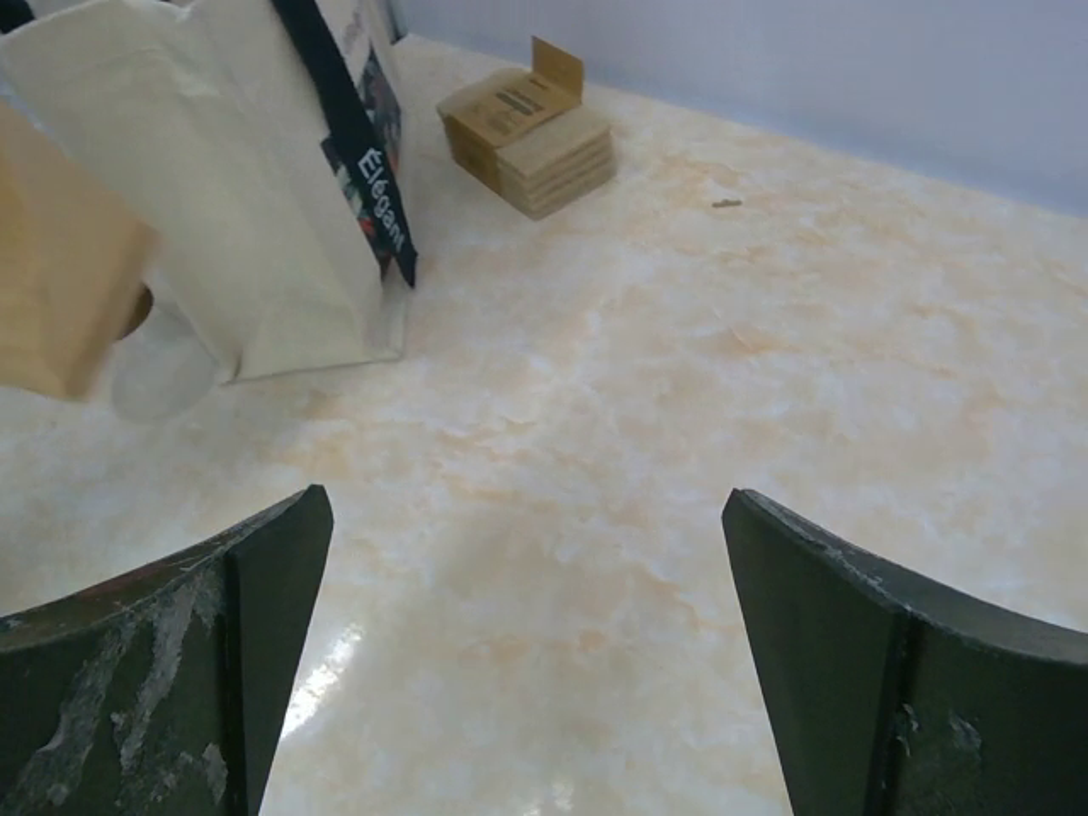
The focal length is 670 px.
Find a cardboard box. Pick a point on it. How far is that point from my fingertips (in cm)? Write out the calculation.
Where the fingertips would meet: pixel (527, 504), depth ≈ 14.9 cm
Cardboard box: pixel (522, 135), depth ≈ 57.9 cm
Forward = object depth − fingertip depth = 57.9 − 14.9 = 43.0 cm
Right of the fingertips ≈ -1.5 cm
Down from the fingertips ≈ -26.3 cm
Total distance = √(forward² + right² + down²) = √(43.0² + (-1.5)² + (-26.3)²) = 50.4 cm
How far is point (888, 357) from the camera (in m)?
0.469
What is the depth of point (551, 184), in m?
0.574
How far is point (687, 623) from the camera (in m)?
0.379
